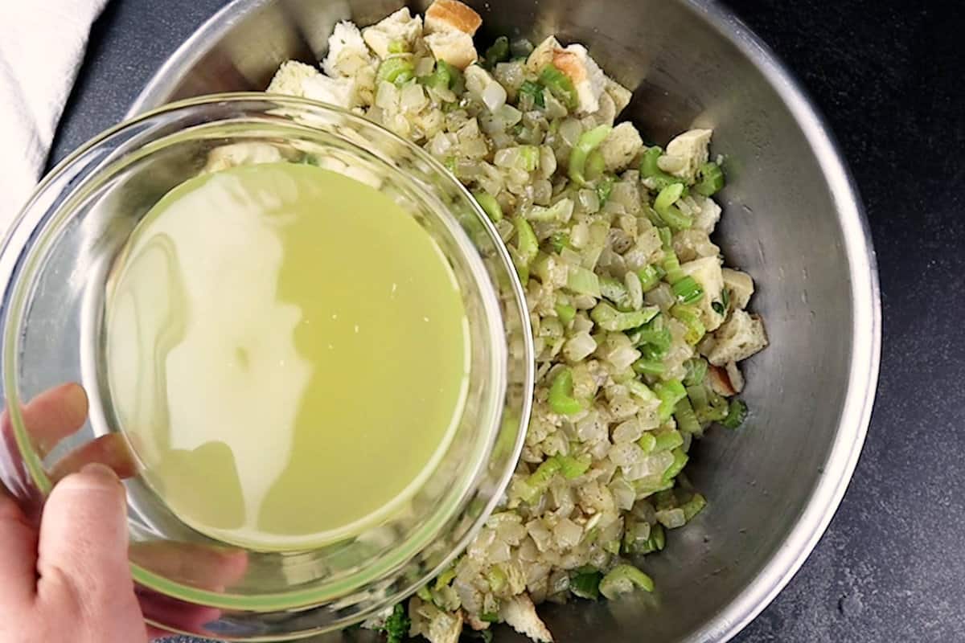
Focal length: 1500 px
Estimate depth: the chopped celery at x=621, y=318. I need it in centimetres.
58.8
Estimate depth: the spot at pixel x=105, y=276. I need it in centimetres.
55.3
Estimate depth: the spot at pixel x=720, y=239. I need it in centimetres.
65.2
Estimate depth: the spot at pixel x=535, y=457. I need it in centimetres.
59.1
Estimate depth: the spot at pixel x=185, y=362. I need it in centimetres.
52.5
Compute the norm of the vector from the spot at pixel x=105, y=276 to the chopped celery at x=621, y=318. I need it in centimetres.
19.7
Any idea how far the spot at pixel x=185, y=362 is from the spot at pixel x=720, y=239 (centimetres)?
24.8
